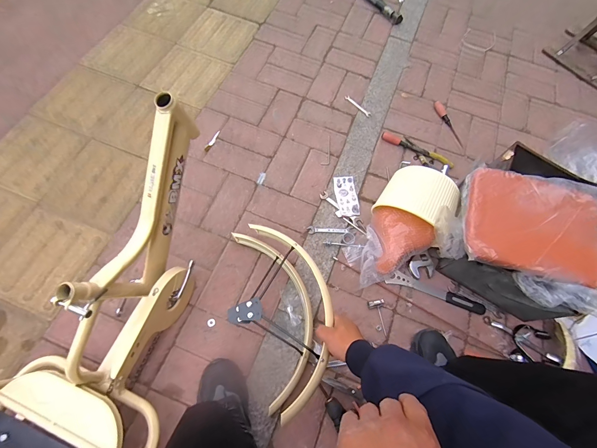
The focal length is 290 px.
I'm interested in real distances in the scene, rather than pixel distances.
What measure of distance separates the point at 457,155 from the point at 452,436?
90.8 centimetres

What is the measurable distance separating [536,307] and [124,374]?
0.93 meters

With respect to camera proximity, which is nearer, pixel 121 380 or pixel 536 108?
pixel 121 380

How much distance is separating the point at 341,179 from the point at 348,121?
0.24 meters

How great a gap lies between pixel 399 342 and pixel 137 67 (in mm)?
1192

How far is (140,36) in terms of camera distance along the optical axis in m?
1.04

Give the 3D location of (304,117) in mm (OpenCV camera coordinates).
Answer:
(19, -368, 1011)

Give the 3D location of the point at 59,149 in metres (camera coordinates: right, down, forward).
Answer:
(-0.708, -0.221, 0.866)

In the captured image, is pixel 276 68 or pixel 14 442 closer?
pixel 14 442

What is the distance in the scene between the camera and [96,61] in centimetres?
98.1

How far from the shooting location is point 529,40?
119.4cm

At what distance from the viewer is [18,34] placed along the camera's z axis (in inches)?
38.49

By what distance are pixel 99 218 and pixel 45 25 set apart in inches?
30.15

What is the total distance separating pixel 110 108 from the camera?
927mm

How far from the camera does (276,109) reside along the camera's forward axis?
1011 millimetres

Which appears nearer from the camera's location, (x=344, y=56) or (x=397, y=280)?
(x=397, y=280)

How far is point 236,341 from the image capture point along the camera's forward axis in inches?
28.79

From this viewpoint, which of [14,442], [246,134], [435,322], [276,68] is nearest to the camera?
[14,442]

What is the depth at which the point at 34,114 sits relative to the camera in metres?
0.90

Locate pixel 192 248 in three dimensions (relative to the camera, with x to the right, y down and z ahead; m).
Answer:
(-0.293, 0.068, 0.810)

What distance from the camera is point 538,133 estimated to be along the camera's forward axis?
106.9cm

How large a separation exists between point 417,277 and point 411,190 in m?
0.25

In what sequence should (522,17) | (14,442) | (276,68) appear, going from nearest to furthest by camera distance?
(14,442), (276,68), (522,17)
